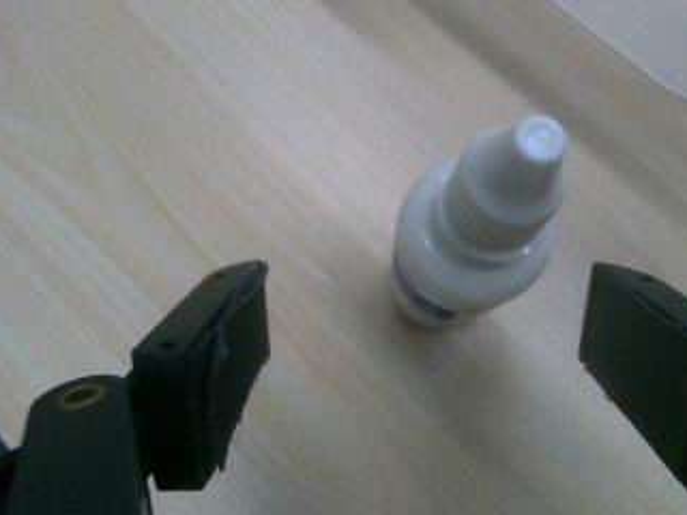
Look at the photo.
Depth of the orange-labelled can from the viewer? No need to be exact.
This image doesn't seem to have an orange-labelled can in it.
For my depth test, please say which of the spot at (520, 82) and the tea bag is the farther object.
This image doesn't seem to have a tea bag in it.
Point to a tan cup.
I can't answer that: there isn't a tan cup in the photo.
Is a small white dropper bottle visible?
yep
